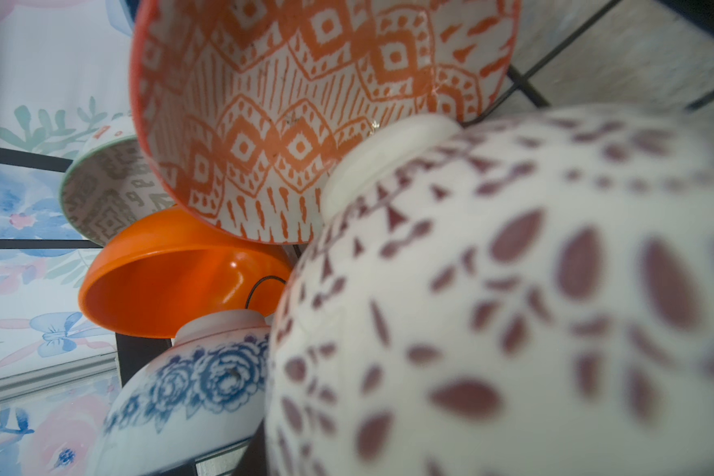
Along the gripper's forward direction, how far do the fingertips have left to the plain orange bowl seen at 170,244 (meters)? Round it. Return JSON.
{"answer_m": 0.05}
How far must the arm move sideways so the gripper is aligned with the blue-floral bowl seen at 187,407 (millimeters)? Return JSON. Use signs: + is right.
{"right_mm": -48}
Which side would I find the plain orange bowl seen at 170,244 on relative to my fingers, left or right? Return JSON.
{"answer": "left"}
